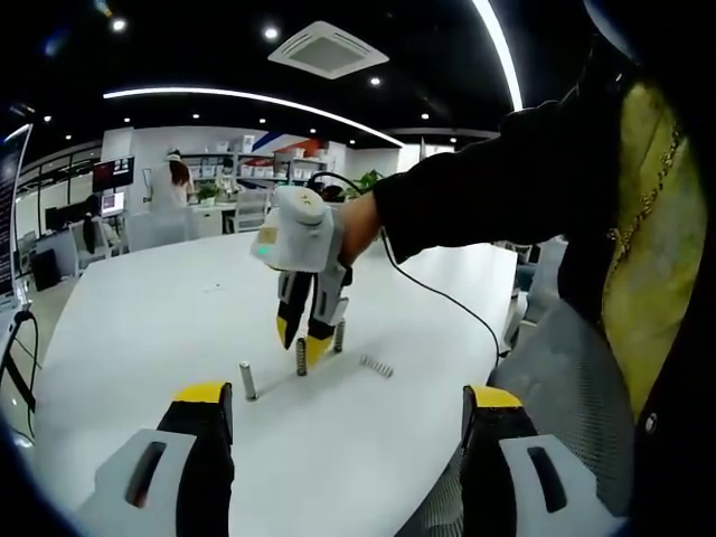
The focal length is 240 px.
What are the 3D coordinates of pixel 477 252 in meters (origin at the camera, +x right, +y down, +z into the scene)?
(0.757, -0.162, 1.294)

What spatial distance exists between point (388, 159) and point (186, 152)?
5.084 m

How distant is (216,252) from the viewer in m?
0.786

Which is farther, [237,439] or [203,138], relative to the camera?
[203,138]

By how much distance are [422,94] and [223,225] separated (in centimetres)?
381.4

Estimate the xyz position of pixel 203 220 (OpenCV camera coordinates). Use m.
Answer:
(-1.785, -0.691, 2.365)

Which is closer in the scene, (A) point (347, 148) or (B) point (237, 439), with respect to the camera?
(B) point (237, 439)

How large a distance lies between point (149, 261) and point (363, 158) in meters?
6.528

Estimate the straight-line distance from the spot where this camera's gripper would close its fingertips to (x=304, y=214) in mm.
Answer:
131

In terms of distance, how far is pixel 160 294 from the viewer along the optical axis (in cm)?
43.8

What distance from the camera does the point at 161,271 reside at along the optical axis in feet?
1.848

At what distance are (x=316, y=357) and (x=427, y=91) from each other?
428.4 cm

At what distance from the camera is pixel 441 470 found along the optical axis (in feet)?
0.570

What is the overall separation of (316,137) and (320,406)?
268.90 inches

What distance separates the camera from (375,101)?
11.702 ft

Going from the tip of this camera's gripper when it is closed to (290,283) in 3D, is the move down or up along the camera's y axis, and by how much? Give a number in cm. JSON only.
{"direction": "up", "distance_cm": 5.3}

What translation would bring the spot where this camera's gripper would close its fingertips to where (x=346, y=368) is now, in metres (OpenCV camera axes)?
(-0.013, 0.072, 0.211)

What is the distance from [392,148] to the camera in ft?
18.452

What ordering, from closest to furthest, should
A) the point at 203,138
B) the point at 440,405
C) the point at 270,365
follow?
the point at 440,405 → the point at 270,365 → the point at 203,138

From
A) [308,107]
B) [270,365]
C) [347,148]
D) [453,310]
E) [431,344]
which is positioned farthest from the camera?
[347,148]

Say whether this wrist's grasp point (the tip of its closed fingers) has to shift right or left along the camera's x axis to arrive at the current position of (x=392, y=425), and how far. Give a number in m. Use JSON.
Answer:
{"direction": "right", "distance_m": 0.042}

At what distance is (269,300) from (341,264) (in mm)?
307

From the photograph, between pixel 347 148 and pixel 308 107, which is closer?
pixel 308 107

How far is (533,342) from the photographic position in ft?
0.885

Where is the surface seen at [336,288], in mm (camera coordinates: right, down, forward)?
(-17, 10, 244)

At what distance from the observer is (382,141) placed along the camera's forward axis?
555.5cm

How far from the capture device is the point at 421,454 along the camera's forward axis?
0.641 ft
